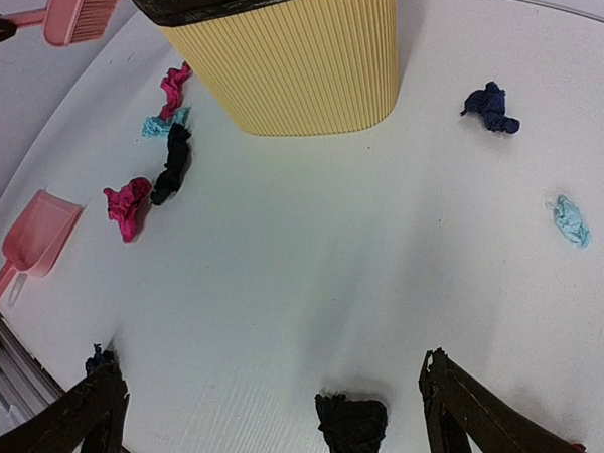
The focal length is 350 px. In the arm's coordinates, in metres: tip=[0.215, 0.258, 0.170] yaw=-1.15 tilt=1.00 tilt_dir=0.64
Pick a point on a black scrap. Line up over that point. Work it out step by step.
Black scrap: pixel (350, 424)
Going straight down, the gripper lands at: (346, 383)
Gap right in the picture: about 0.004 m
Gap up in the picture: about -0.032 m
Picture right, in the arm's axes = (cos(yaw), sin(yaw)) = (cos(-1.15), sin(-1.15)) = (0.408, -0.913)
Picture up, in the arm's axes = (-sin(yaw), cos(yaw)) = (0.913, 0.408)
Move = gap right * picture right + gap up * picture up = 0.004 * (0.408, -0.913) + (-0.032) * (0.913, 0.408) = (-0.028, -0.017) m
Goal = tip + move = (0.215, 0.258) + (-0.028, -0.017) = (0.187, 0.241) m
Length of the move = sqrt((-0.028)^2 + (-0.017)^2) = 0.033 m
Lined up to begin with (within 0.02 m)? 0.033 >= 0.02, so no
